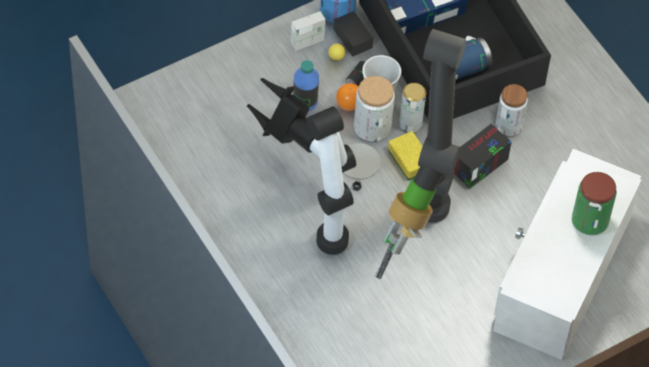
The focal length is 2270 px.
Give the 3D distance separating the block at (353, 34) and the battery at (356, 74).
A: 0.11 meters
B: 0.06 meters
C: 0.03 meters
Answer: A: 0.11 meters
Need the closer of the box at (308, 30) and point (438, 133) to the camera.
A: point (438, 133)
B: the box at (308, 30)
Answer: A: point (438, 133)
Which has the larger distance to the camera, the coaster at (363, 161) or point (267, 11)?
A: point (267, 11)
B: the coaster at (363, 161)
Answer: A: point (267, 11)
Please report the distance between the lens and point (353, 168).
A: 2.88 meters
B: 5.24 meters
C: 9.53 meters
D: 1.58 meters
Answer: B: 5.24 meters
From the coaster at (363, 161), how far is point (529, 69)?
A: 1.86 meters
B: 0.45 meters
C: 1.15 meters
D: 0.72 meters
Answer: B: 0.45 meters
